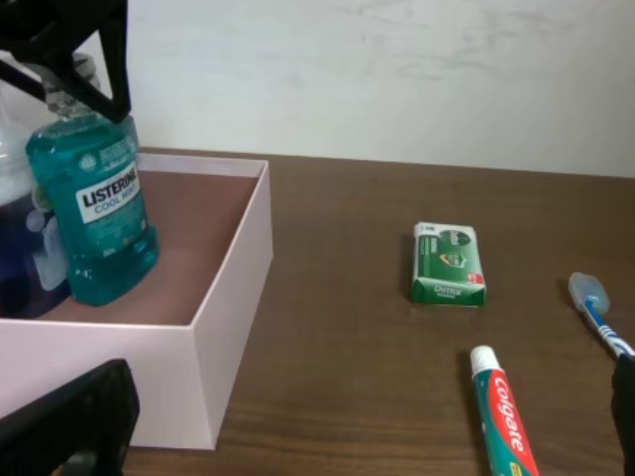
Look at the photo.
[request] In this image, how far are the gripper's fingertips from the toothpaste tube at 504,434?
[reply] about 19.9 centimeters
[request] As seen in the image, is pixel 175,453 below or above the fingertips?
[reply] below
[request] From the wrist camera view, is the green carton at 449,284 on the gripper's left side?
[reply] nope
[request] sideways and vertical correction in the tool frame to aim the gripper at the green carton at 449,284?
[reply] right: 6.5 centimeters and down: 13.1 centimeters
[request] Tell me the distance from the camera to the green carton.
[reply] about 36.5 centimeters
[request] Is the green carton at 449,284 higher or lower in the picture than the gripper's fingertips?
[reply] higher
